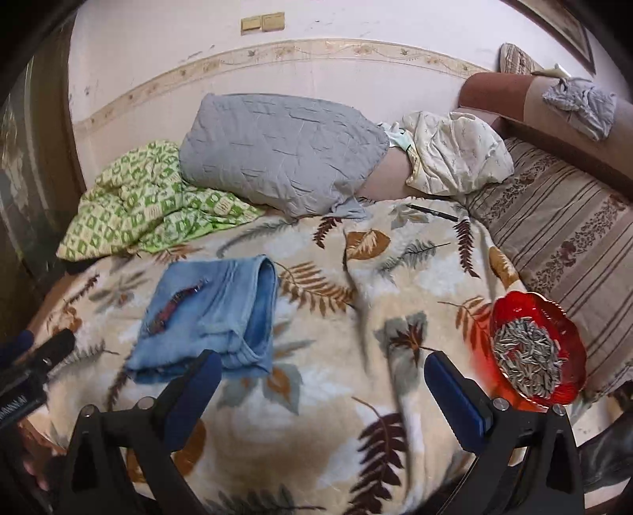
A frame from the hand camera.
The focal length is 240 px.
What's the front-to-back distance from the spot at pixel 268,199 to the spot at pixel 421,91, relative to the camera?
I'd say 13.1 cm.
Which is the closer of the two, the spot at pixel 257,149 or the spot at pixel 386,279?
the spot at pixel 386,279
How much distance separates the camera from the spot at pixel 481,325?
Around 31.8 cm.
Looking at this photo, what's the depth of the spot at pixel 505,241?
I'd say 46.0 cm.
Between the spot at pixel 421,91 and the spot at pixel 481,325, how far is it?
Roughly 95.5 cm in a straight line.
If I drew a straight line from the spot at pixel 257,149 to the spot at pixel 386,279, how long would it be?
Roughly 47.6 cm in a straight line.
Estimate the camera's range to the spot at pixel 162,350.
Approximately 22.6 cm.
